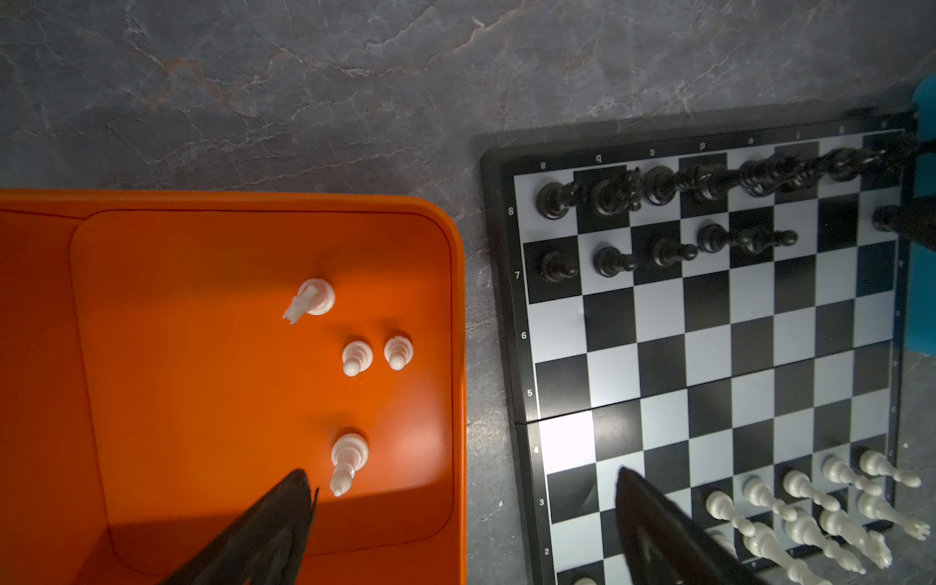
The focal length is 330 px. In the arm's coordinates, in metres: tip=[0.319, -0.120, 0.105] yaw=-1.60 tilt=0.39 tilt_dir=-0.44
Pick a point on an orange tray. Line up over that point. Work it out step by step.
Orange tray: pixel (170, 399)
Where the gripper would land: (434, 372)
Gap right in the picture ≈ -0.137 m
Gap up in the picture ≈ -0.005 m
Picture right, in the arm's axes = (cos(yaw), sin(yaw)) = (cos(-1.60), sin(-1.60)) = (-0.029, -1.000)
Picture up, in the arm's axes = (-sin(yaw), cos(yaw)) = (1.000, -0.029)
Move = gap right × picture right + gap up × picture up = -0.137 × (-0.029, -1.000) + (-0.005) × (1.000, -0.029) = (-0.001, 0.137) m
Goal = tip + move = (0.319, -0.120) + (-0.001, 0.137) = (0.318, 0.017) m
Distance to move = √((-0.001)² + 0.137²) = 0.137 m
Already lined up (within 0.02 m)? 0.137 ≥ 0.02, so no
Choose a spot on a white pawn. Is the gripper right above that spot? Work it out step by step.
White pawn: pixel (719, 506)
Where the gripper would land: (434, 372)
Gap right in the picture ≈ 0.179 m
Gap up in the picture ≈ -0.085 m
Picture right, in the arm's axes = (cos(yaw), sin(yaw)) = (cos(-1.60), sin(-1.60)) = (-0.029, -1.000)
Picture up, in the arm's axes = (-sin(yaw), cos(yaw)) = (1.000, -0.029)
Move = gap right × picture right + gap up × picture up = 0.179 × (-0.029, -1.000) + (-0.085) × (1.000, -0.029) = (-0.090, -0.177) m
Goal = tip + move = (0.319, -0.120) + (-0.090, -0.177) = (0.229, -0.297) m
Distance to move = √((-0.090)² + (-0.177)²) = 0.199 m
Lined up (within 0.02 m)? 0.199 ≥ 0.02, so no
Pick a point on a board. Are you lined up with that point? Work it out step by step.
Board: pixel (710, 372)
Where the gripper would land: (434, 372)
Gap right in the picture ≈ 0.169 m
Gap up in the picture ≈ -0.005 m
Picture right, in the arm's axes = (cos(yaw), sin(yaw)) = (cos(-1.60), sin(-1.60)) = (-0.029, -1.000)
Picture up, in the arm's axes = (-sin(yaw), cos(yaw)) = (1.000, -0.029)
Move = gap right × picture right + gap up × picture up = 0.169 × (-0.029, -1.000) + (-0.005) × (1.000, -0.029) = (-0.010, -0.169) m
Goal = tip + move = (0.319, -0.120) + (-0.010, -0.169) = (0.309, -0.289) m
Distance to move = √((-0.010)² + (-0.169)²) = 0.169 m
Lined up (within 0.02 m)? 0.169 ≥ 0.02, so no
